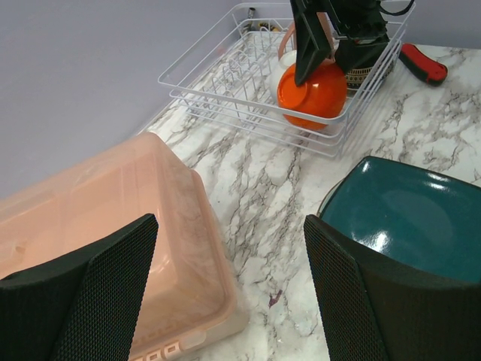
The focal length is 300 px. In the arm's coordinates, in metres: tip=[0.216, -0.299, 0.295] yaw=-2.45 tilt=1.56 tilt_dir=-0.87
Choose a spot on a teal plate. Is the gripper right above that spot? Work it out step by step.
Teal plate: at (415, 214)
Where the gripper would land: (308, 338)
Error right in the image: about 0.156 m
Error up in the image: about 0.124 m
Image right, in the arm's axes = (cos(yaw), sin(yaw)) = (cos(-2.45), sin(-2.45)) = (-0.770, -0.638)
Image up, in the arm's axes = (-sin(yaw), cos(yaw)) = (0.638, -0.770)
Move = error right * image right + error up * image up = 0.156 * (-0.770, -0.638) + 0.124 * (0.638, -0.770) = (-0.041, -0.195) m
New position = tip + move = (0.216, -0.299) + (-0.041, -0.195) = (0.175, -0.494) m
Distance to move = sqrt((-0.041)^2 + (-0.195)^2) = 0.199 m
Lined up (within 0.02 m)? 0.199 >= 0.02, so no
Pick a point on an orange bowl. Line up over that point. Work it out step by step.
Orange bowl: at (321, 97)
Where the gripper would land: (308, 338)
Error right in the image: about 0.075 m
Error up in the image: about 0.279 m
Image right, in the arm's axes = (cos(yaw), sin(yaw)) = (cos(-2.45), sin(-2.45)) = (-0.770, -0.638)
Image up, in the arm's axes = (-sin(yaw), cos(yaw)) = (0.638, -0.770)
Move = error right * image right + error up * image up = 0.075 * (-0.770, -0.638) + 0.279 * (0.638, -0.770) = (0.120, -0.263) m
New position = tip + move = (0.216, -0.299) + (0.120, -0.263) = (0.336, -0.562) m
Distance to move = sqrt(0.120^2 + (-0.263)^2) = 0.289 m
Lined up already (within 0.02 m)? 0.289 >= 0.02, so no
